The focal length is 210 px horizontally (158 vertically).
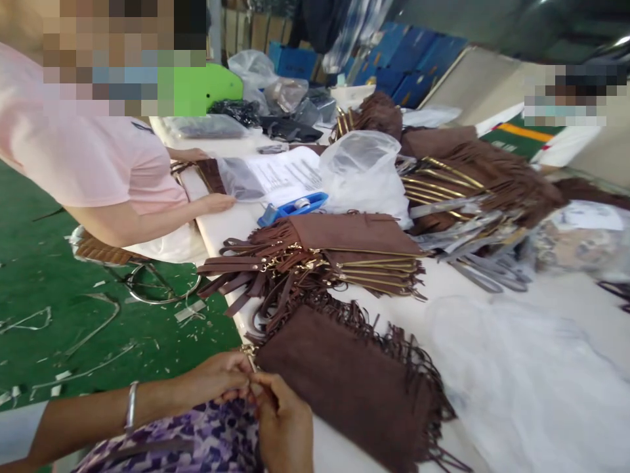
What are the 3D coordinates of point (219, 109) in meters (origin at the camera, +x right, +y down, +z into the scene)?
(-0.472, -0.836, 0.946)

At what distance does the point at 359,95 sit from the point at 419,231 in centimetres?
132.2

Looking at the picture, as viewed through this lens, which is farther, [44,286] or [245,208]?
[44,286]

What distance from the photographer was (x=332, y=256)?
429 millimetres

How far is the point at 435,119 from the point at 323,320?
140.5cm

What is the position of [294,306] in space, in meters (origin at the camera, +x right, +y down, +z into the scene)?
(-0.047, 0.193, 0.427)

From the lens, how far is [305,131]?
3.538 ft

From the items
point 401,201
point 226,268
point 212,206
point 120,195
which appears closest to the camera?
point 120,195

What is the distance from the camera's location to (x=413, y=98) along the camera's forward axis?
3.273 meters

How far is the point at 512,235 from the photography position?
0.677 m

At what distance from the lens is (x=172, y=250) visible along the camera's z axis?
54.2 cm

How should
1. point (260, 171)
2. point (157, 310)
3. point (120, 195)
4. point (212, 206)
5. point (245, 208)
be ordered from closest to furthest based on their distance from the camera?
point (120, 195) → point (212, 206) → point (245, 208) → point (260, 171) → point (157, 310)

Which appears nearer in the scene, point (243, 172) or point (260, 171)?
point (243, 172)

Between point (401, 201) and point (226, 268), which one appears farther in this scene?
point (401, 201)

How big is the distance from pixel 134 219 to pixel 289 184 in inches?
20.18

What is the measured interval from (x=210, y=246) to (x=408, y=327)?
1.739ft

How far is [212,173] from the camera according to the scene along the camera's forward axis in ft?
2.119

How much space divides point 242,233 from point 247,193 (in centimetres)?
18.2

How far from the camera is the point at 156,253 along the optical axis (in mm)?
520

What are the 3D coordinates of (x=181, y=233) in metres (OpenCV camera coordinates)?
(-0.410, -0.012, 0.558)

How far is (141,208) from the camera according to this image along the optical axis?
39.8cm

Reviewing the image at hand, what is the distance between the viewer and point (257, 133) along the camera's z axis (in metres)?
1.023

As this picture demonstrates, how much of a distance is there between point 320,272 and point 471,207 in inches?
18.24
